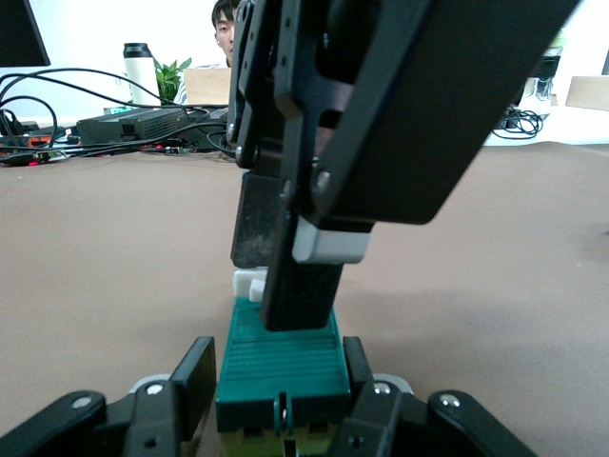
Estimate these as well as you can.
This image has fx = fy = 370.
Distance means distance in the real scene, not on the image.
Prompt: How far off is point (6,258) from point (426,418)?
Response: 0.312m

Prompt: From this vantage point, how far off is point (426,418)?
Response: 0.108m

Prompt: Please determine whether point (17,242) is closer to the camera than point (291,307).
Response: No

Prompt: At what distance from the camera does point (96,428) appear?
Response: 0.103m

